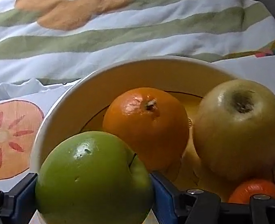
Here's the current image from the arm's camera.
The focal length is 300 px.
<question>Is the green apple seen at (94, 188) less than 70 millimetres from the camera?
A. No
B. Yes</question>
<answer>A. No</answer>
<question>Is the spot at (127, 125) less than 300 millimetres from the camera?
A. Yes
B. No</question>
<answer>A. Yes</answer>
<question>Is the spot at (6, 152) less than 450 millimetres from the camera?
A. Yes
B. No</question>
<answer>A. Yes</answer>
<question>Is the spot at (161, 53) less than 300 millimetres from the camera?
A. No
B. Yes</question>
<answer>A. No</answer>
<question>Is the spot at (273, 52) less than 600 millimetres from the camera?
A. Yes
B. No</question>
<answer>A. Yes</answer>
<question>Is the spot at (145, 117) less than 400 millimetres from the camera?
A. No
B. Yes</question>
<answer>B. Yes</answer>
